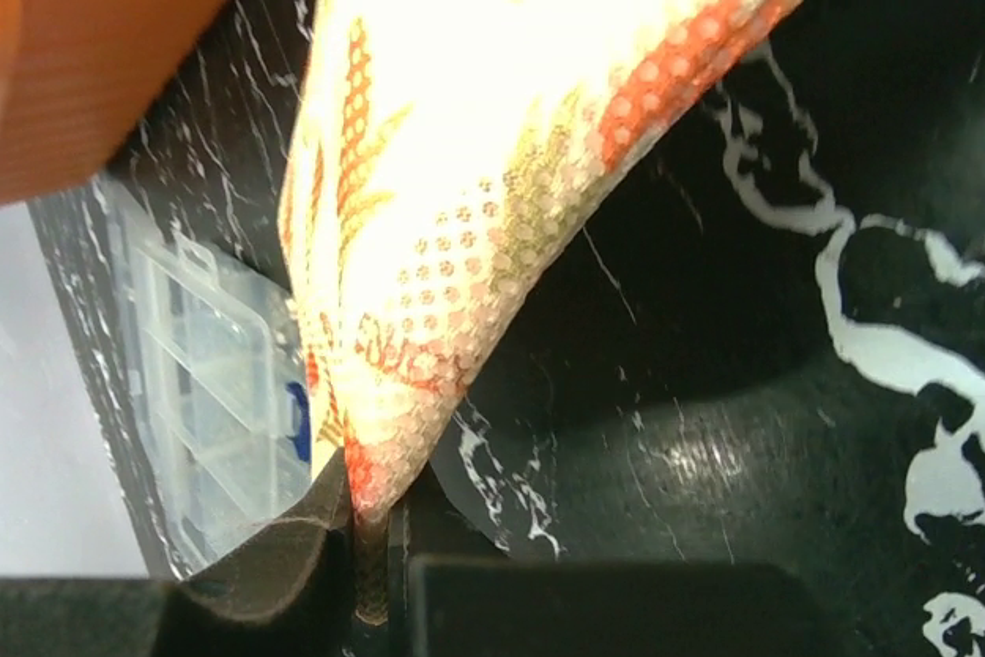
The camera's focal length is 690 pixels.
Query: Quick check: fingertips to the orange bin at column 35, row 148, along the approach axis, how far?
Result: About 24.8 centimetres.
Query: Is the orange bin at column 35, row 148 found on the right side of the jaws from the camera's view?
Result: No.
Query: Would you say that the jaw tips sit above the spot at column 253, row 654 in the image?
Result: Yes.
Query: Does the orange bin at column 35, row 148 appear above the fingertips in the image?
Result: Yes.
